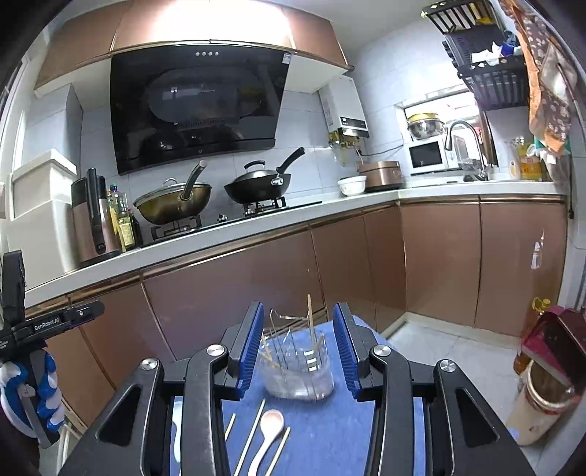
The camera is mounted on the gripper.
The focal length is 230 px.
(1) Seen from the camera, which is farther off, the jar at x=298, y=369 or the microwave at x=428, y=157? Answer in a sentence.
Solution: The microwave sits farther back.
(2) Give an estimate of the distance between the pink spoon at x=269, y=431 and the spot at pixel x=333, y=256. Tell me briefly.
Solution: About 66.3 cm, straight-line.
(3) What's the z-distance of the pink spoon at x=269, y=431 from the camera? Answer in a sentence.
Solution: The depth is 29.6 cm.
